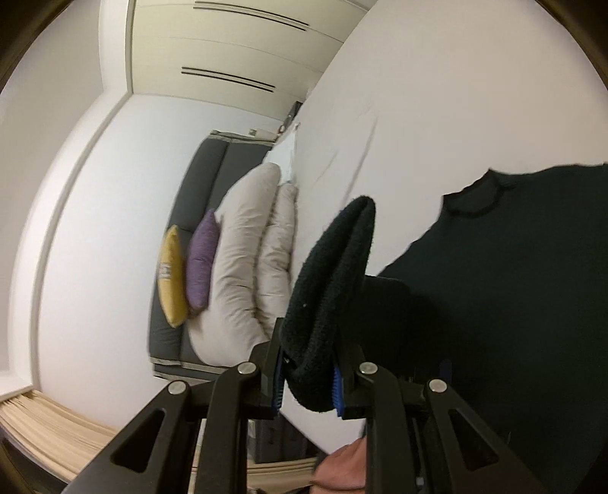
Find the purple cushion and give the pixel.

<202, 262>

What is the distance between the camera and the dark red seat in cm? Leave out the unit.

Not visible

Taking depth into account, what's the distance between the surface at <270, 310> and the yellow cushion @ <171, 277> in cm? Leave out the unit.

46.7

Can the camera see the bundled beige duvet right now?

Yes

